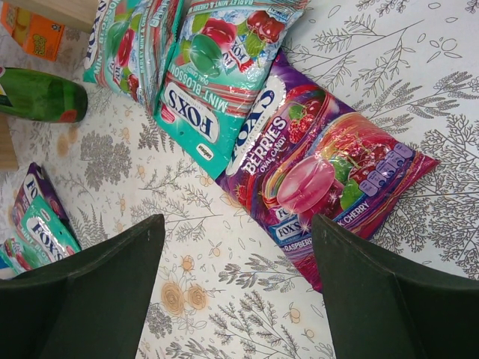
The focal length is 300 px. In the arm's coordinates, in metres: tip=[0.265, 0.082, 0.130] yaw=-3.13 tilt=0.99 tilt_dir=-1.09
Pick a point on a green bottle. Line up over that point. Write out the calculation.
Green bottle: pixel (32, 95)
Going straight down, the gripper lands at: (306, 205)
Gap right in the image ≈ -0.354 m
Gap up in the image ≈ 0.125 m
Image right, in the arm's axes = (cos(yaw), sin(yaw)) = (cos(-3.13), sin(-3.13)) = (-1.000, -0.012)
Image up, in the arm's axes = (-sin(yaw), cos(yaw)) = (0.012, -1.000)
Move = gap right × image right + gap up × image up = -0.354 × (-1.000, -0.012) + 0.125 × (0.012, -1.000) = (0.355, -0.121) m
Target = tip + move = (0.265, 0.082) + (0.355, -0.121) = (0.620, -0.039) m
Distance to move = √(0.355² + (-0.121)²) = 0.375 m
Lined up already (within 0.02 m)? 0.375 ≥ 0.02, so no
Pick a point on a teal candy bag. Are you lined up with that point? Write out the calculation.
Teal candy bag: pixel (230, 40)
Going straight down, the gripper lands at: (306, 205)
Gap right in the image ≈ -0.065 m
Gap up in the image ≈ 0.137 m
Image right, in the arm's axes = (cos(yaw), sin(yaw)) = (cos(-3.13), sin(-3.13)) = (-1.000, -0.012)
Image up, in the arm's axes = (-sin(yaw), cos(yaw)) = (0.012, -1.000)
Move = gap right × image right + gap up × image up = -0.065 × (-1.000, -0.012) + 0.137 × (0.012, -1.000) = (0.067, -0.136) m
Target = tip + move = (0.265, 0.082) + (0.067, -0.136) = (0.332, -0.054) m
Distance to move = √(0.067² + (-0.136)²) = 0.152 m
Lined up (within 0.02 m)? 0.152 ≥ 0.02, so no
